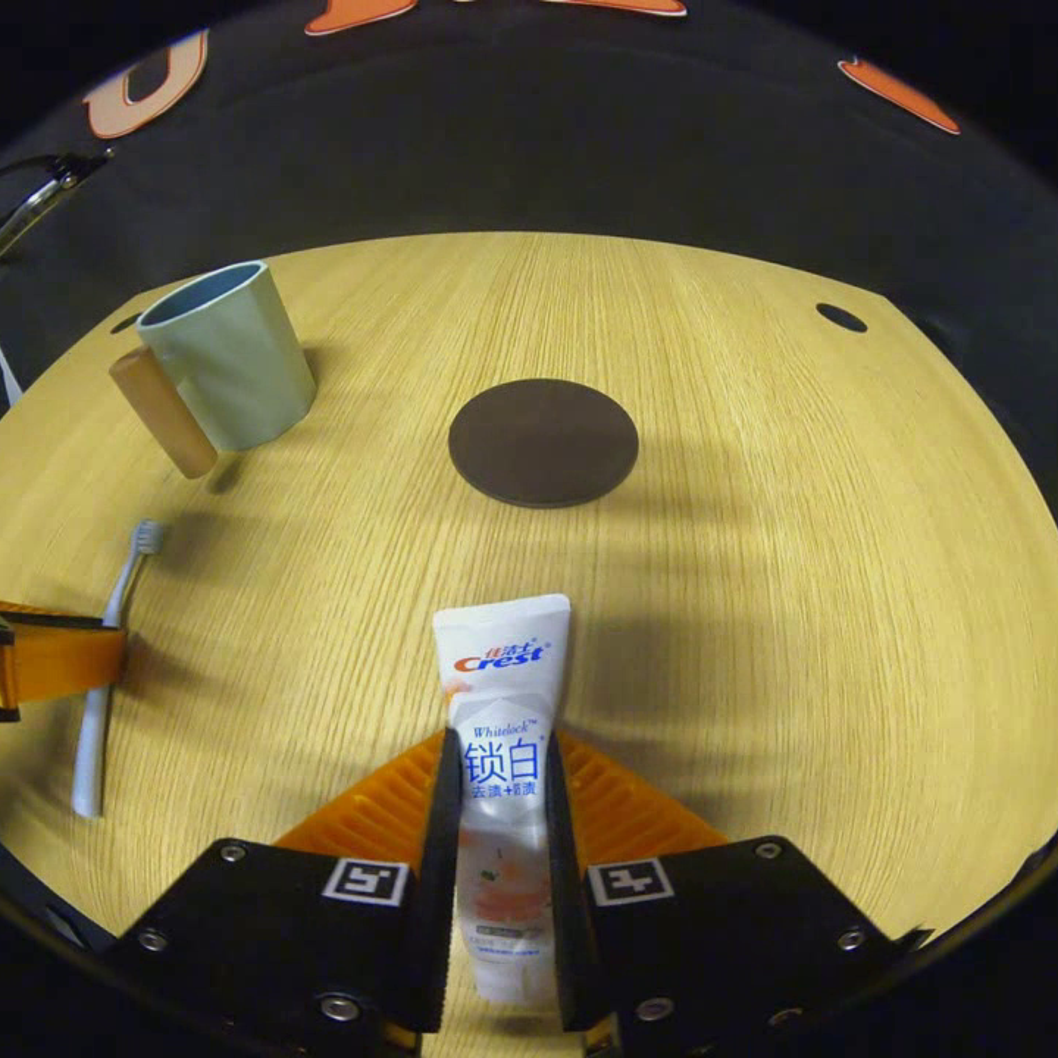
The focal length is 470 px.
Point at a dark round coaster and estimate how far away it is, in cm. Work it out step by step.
Pixel: (544, 441)
Endpoints: (448, 443), (638, 443)
Size in pixels = 638 - 448 = 190 px
Physical size ~ 8.5 cm
Distance from the camera = focal length * physical size / size in pixels = 470 * 8.5 / 190 = 21.0 cm
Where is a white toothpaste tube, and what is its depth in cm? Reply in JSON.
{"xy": [500, 691], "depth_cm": 14.1}
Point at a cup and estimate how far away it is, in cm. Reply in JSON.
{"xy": [231, 360], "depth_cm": 17.6}
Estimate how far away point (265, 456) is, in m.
0.216
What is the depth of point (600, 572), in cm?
16.8
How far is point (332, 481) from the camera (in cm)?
20.2
